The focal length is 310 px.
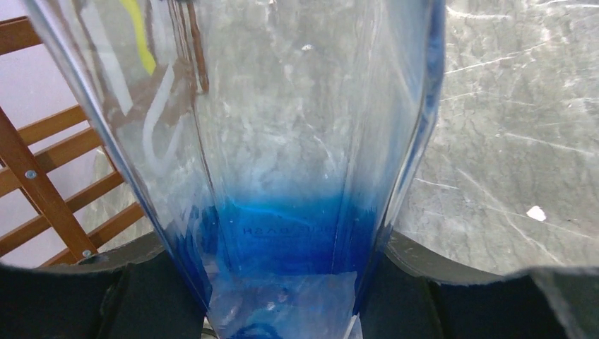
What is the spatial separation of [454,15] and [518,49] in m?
0.06

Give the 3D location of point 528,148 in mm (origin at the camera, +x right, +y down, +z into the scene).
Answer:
(159, -16, 209)

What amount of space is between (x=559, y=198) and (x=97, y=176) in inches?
24.49

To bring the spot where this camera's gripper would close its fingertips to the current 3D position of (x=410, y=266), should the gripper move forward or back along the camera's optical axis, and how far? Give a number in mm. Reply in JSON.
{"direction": "back", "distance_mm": 77}

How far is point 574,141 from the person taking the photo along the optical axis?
0.644 feet

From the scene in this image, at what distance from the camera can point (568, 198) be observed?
192 millimetres

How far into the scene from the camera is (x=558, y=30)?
21.4 centimetres

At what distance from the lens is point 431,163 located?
24.1 centimetres

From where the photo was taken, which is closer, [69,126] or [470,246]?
[470,246]

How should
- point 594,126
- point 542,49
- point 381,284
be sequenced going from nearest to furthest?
point 381,284
point 594,126
point 542,49

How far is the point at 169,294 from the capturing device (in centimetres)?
8.5

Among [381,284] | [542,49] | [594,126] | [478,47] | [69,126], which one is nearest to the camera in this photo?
[381,284]

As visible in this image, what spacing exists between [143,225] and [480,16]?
455mm

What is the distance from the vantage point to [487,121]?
0.23 m

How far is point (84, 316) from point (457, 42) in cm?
29.0

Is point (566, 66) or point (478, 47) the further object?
point (478, 47)

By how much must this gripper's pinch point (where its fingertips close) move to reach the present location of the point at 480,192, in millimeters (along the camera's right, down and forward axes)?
(137, -2, 69)

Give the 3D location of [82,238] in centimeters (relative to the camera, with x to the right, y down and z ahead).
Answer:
(-23.2, 7.2, 32.3)

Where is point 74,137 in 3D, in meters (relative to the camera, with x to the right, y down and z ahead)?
(-0.224, -0.034, 0.301)

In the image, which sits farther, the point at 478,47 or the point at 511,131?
the point at 478,47

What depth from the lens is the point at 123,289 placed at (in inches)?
2.43

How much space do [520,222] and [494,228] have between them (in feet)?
0.05

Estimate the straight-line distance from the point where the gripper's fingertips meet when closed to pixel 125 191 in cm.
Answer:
41.7

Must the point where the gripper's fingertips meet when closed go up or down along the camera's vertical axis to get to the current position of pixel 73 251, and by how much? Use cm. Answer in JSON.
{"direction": "down", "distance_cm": 6.8}

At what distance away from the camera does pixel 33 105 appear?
48.4 cm

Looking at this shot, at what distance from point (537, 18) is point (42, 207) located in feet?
1.48

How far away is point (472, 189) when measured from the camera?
0.728 feet
